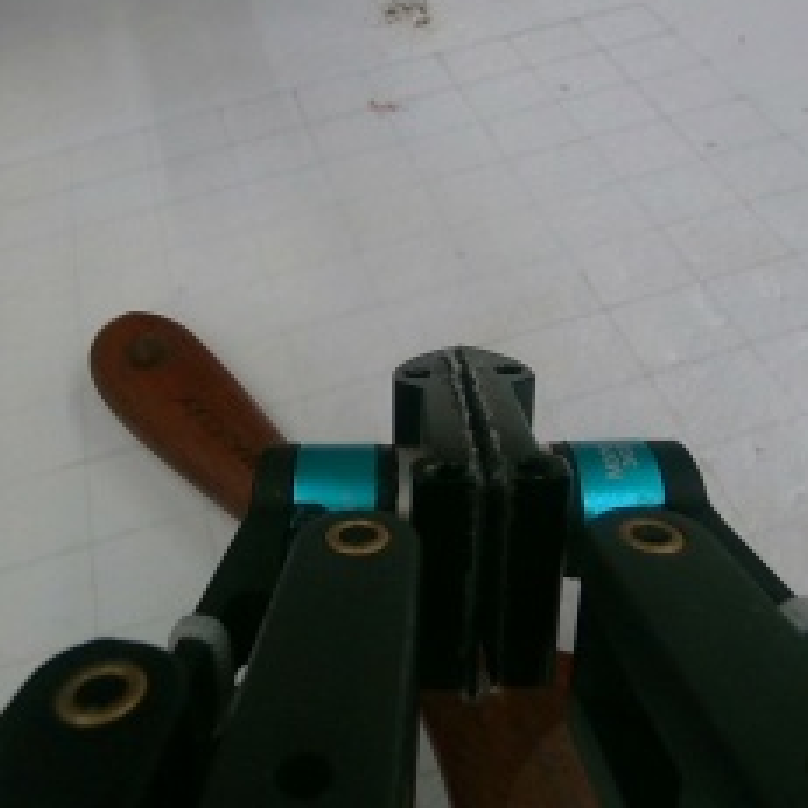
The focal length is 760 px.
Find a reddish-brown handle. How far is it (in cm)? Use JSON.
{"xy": [173, 397], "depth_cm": 15.3}
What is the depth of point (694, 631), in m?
0.057
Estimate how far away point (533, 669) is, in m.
0.078
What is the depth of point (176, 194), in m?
0.216
